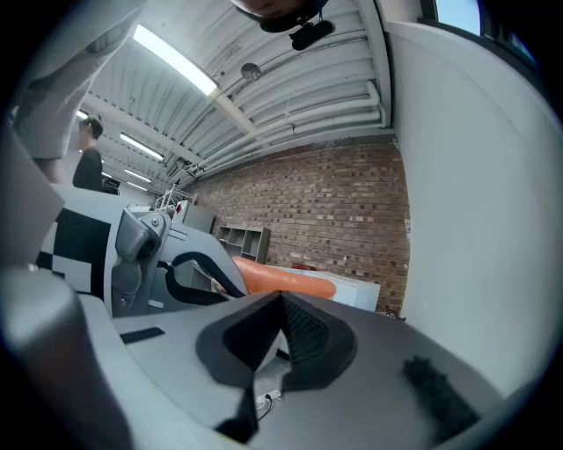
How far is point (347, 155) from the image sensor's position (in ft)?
4.099

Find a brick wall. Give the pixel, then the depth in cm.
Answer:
(334, 203), 119.3 cm

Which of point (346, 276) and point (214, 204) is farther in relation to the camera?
point (214, 204)

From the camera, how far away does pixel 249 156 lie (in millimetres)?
1971

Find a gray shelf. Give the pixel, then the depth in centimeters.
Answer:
(239,239), 165.8 centimeters

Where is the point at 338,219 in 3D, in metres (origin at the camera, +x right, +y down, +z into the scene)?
(0.500, -0.046, 1.142)

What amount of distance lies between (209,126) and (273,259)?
241.8 centimetres

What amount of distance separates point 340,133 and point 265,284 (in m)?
1.756

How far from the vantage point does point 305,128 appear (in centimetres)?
129.7

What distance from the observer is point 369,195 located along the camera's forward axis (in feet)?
3.422

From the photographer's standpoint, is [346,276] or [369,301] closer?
[369,301]

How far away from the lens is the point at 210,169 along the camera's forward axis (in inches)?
98.03

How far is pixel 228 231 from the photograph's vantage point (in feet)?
5.825

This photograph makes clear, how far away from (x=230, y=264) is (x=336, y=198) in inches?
48.72

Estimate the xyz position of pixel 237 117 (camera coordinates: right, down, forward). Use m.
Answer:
(-0.619, -1.458, 1.462)

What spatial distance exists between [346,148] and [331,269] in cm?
128.9

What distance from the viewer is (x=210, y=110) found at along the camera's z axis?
1493 mm

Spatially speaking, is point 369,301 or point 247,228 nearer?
point 369,301

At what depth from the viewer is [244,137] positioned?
1619mm
